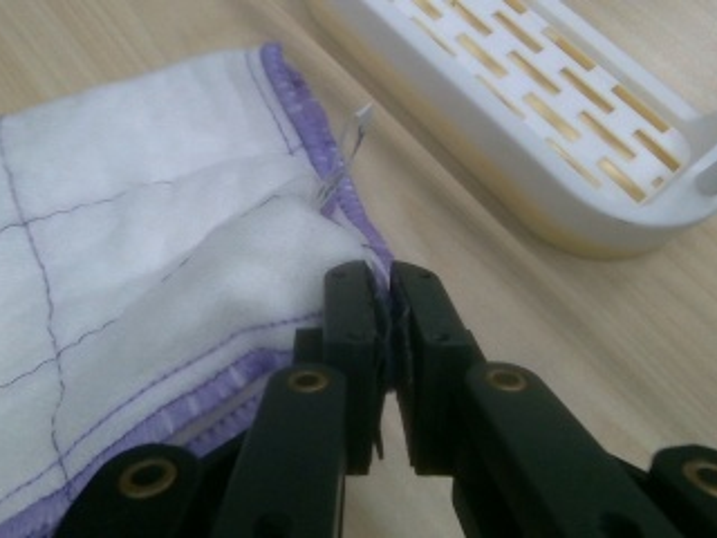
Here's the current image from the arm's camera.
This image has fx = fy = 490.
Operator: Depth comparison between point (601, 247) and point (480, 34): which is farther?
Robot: Point (480, 34).
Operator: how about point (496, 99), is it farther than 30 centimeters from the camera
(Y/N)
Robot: N.
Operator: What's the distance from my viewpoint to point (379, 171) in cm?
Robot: Roughly 16.2 centimeters.
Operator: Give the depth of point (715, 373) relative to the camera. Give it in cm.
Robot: Roughly 14.8 centimeters.
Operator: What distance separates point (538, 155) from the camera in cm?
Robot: Roughly 13.9 centimeters.
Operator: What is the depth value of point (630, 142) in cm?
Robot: Roughly 16.0 centimeters.
